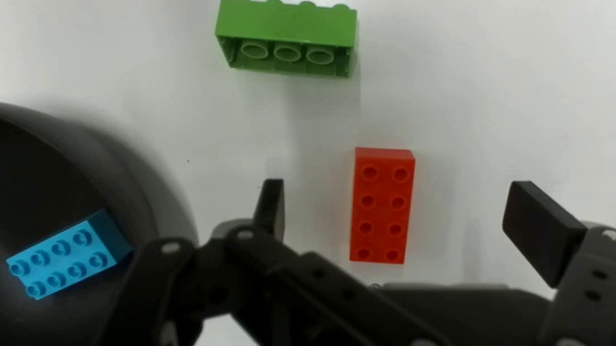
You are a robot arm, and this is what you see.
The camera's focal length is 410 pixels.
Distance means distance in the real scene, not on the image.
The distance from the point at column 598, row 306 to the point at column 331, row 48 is 15 centimetres.
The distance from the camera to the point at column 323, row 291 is 8 centimetres.
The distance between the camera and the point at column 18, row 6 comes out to 23 centimetres.
